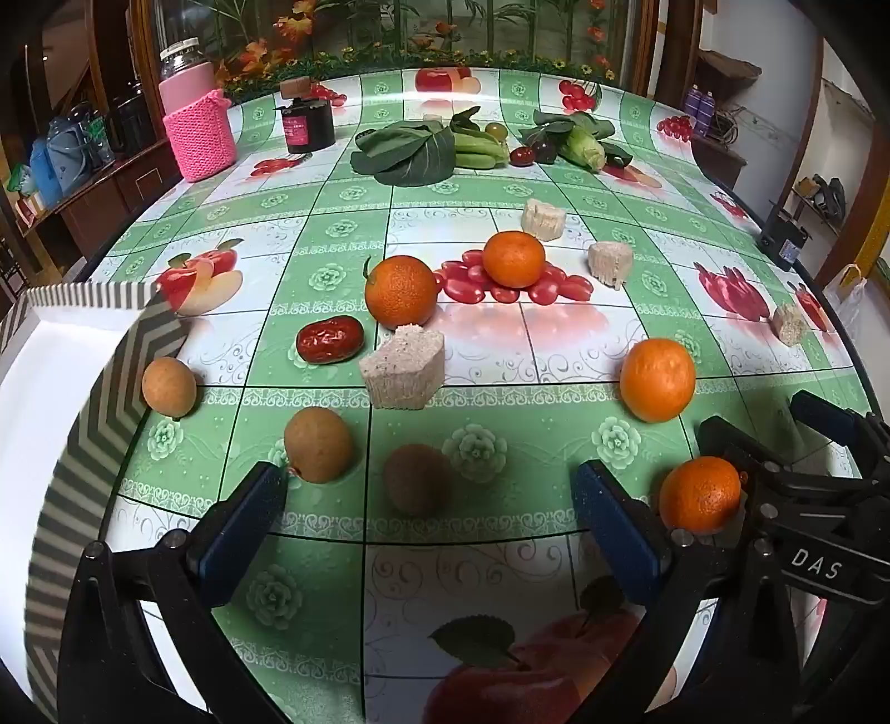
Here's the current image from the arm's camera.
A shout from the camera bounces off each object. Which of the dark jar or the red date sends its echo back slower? the dark jar
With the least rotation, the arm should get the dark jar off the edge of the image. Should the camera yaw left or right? right
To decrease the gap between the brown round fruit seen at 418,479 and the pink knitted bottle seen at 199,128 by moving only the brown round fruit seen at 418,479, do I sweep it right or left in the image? left
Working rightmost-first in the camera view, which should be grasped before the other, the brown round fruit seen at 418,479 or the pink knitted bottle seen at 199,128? the brown round fruit
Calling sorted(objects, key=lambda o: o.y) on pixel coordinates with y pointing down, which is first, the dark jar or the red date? the dark jar
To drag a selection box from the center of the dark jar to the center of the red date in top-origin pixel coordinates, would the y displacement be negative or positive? positive
